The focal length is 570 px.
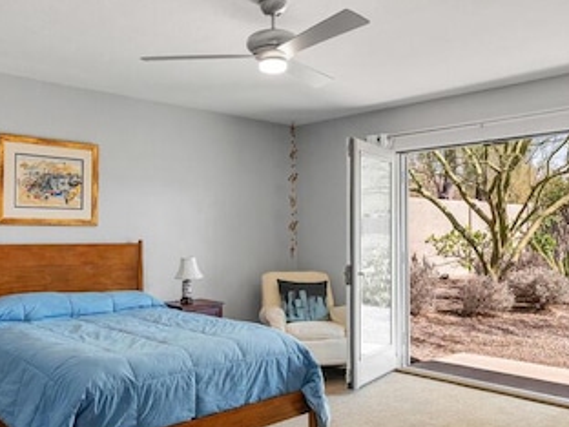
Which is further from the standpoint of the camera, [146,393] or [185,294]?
[185,294]

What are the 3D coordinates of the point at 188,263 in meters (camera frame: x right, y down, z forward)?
(-0.88, 0.47, 5.15)

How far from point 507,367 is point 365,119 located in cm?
291

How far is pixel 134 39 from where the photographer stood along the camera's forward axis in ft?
12.2

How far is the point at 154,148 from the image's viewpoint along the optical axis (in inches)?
210

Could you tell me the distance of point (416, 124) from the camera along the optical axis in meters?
5.53

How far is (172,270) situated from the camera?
17.7ft

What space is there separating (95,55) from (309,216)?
3038 mm

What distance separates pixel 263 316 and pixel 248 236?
972 mm

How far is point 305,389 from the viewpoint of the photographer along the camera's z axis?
11.1ft

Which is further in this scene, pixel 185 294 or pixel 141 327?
pixel 185 294

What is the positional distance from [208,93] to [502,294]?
5.49 meters

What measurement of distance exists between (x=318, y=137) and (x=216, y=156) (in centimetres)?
120

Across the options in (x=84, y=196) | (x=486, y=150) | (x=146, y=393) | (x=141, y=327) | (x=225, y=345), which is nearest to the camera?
(x=146, y=393)

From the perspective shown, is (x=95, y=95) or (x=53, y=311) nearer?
(x=53, y=311)

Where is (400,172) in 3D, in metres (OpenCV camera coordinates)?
(1.12, -0.38, 5.76)

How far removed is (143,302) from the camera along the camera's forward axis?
4.61 meters

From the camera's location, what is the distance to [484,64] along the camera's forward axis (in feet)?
14.3

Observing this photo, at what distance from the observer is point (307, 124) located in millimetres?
6482

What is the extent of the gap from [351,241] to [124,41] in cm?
235

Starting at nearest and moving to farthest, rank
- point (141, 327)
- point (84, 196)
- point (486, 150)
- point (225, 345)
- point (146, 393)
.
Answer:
point (146, 393)
point (225, 345)
point (141, 327)
point (84, 196)
point (486, 150)

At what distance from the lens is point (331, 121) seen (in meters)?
6.26

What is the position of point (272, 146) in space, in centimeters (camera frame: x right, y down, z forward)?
(-14, -70, 637)
